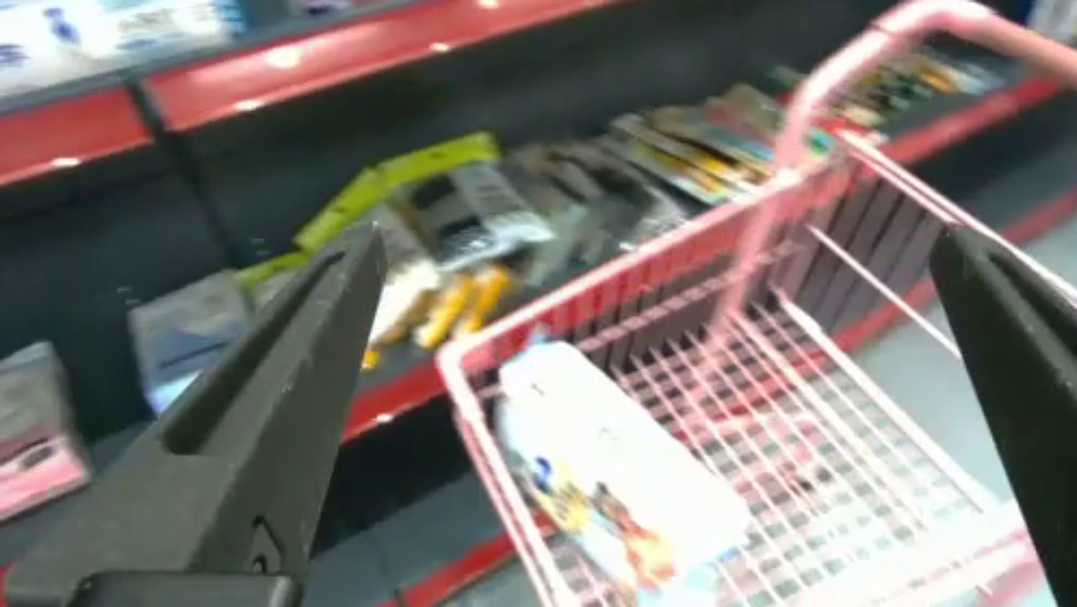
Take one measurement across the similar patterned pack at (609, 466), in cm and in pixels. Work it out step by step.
True size ≈ 21.7 cm
Opposite edges: (514, 360), (705, 573)
Size in the image = √((705 - 514)² + (573 - 360)²) = 286 px
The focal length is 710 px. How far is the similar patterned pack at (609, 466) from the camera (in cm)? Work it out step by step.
Distance = focal length × true size / size in the image = 710 × 21.7 / 286 = 53.9 cm
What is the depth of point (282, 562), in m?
0.087
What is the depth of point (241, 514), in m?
0.077
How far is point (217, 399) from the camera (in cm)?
8.7
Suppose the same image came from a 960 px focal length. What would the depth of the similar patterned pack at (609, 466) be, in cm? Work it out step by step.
Distance = focal length × true size / size in the image = 960 × 21.7 / 286 = 72.8 cm
